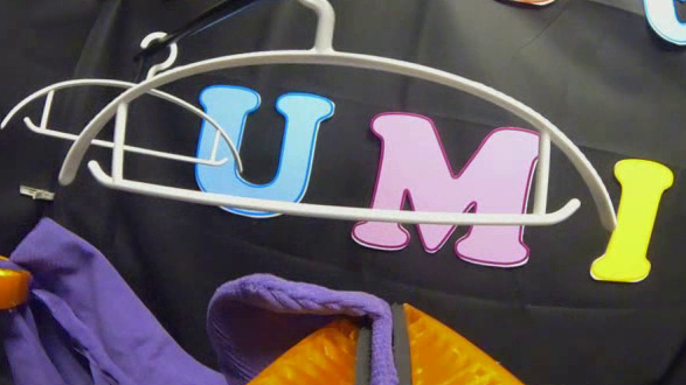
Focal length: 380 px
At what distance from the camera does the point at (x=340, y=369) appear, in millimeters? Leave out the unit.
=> 101
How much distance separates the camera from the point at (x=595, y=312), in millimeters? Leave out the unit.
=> 629
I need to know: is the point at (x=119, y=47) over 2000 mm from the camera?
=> nope
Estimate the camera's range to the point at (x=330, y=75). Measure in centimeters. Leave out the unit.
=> 73.0
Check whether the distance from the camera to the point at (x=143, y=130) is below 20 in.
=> nope
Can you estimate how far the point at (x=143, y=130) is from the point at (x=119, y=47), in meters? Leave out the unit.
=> 0.296
